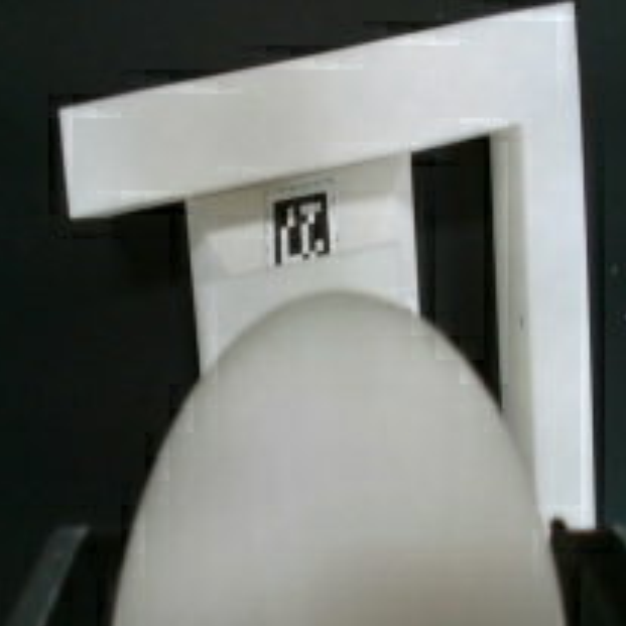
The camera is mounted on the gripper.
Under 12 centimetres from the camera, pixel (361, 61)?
Nope.
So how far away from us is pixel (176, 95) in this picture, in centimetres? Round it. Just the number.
15
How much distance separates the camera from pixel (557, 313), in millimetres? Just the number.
157
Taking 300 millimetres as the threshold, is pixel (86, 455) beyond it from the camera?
Nope.
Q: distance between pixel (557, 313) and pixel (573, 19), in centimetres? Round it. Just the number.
5
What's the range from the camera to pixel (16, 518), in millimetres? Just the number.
196
